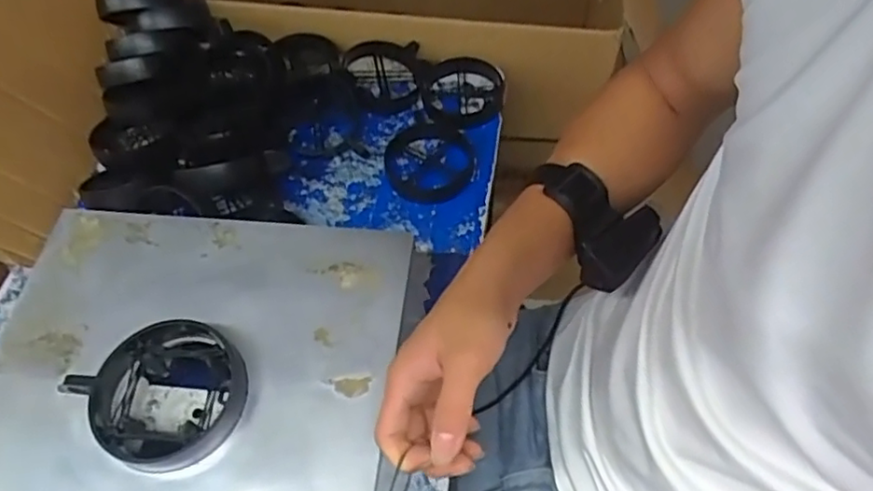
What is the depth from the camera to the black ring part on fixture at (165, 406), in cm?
43.9
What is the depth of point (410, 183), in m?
0.729
